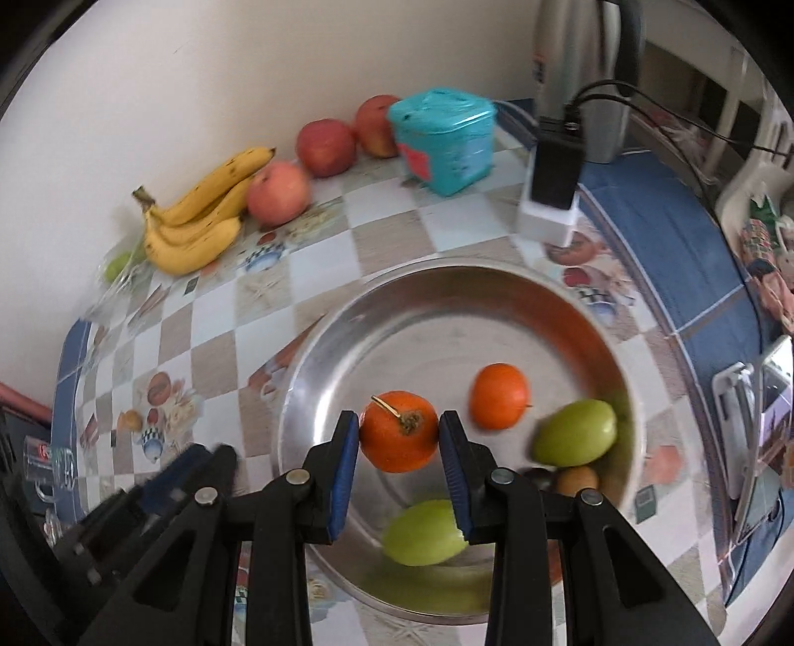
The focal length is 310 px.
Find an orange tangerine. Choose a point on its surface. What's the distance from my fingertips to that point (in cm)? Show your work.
Where the fingertips would meet: pixel (397, 425), depth ≈ 12.9 cm
Orange tangerine: pixel (399, 431), depth ≈ 11.6 cm
Ahead = object depth - fingertip depth = 11.6 - 12.9 = -1.3 cm
Right of the fingertips ≈ 0.1 cm
Down from the fingertips ≈ -0.1 cm
Straight-line distance = sqrt(ahead^2 + right^2 + down^2) = sqrt((-1.3)^2 + 0.1^2 + (-0.1)^2) = 1.3 cm
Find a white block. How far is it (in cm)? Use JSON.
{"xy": [546, 225], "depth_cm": 21.5}
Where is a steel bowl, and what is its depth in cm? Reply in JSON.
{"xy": [437, 297], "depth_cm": 21.7}
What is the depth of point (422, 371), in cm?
21.3
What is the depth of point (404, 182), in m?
0.294
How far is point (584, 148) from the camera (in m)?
0.145
